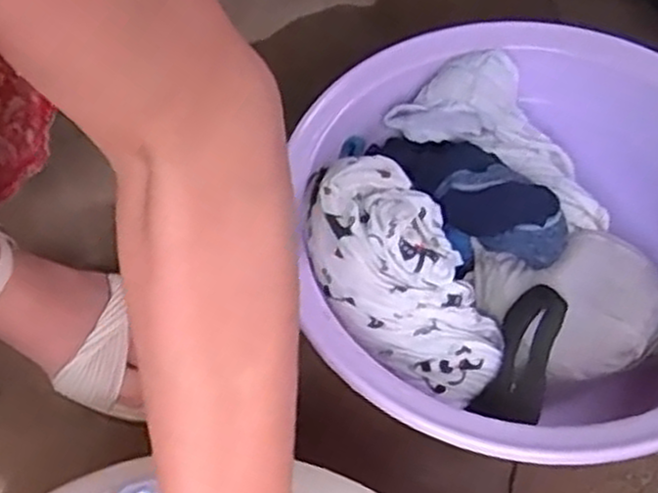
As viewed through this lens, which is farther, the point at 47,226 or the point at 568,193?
the point at 47,226

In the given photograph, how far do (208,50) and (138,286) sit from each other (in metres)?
0.085

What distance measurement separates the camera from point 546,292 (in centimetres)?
50.7

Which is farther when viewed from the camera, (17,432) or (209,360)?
(17,432)

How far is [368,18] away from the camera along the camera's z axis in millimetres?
739

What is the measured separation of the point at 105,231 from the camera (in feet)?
2.094

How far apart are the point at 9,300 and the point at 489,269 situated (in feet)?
1.056

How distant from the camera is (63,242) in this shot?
650 millimetres

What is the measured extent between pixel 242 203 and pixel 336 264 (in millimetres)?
214

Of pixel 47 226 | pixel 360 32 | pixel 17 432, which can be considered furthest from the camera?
pixel 360 32

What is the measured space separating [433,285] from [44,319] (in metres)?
0.254

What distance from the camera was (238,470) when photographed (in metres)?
0.277

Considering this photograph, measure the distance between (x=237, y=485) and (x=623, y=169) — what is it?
0.424 m

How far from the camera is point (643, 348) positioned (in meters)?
0.506

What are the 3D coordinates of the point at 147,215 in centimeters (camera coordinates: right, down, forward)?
(-6.0, -1.0, 25.3)

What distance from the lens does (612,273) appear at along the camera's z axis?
20.28 inches

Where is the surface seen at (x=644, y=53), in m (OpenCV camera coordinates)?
(0.223, -0.136, 0.545)

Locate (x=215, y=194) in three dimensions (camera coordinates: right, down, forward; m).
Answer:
(-0.037, -0.017, 0.251)

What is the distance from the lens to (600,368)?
503mm

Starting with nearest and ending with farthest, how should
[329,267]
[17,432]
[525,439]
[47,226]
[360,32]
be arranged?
1. [525,439]
2. [329,267]
3. [17,432]
4. [47,226]
5. [360,32]

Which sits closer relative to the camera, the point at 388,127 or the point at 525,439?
the point at 525,439

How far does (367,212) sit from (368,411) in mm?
142

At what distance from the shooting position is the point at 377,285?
18.41 inches
